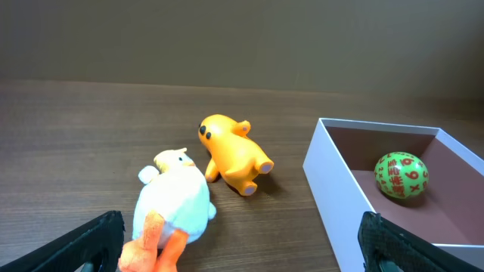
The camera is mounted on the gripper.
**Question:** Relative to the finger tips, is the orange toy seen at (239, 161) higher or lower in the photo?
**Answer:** higher

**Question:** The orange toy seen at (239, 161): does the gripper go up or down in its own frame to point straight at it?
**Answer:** down

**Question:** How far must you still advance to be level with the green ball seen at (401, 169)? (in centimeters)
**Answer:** approximately 20.2 centimeters

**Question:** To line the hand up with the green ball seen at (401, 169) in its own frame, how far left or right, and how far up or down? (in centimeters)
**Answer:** right 21.2 centimeters, then down 11.0 centimeters

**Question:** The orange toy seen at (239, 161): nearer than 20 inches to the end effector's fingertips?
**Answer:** yes

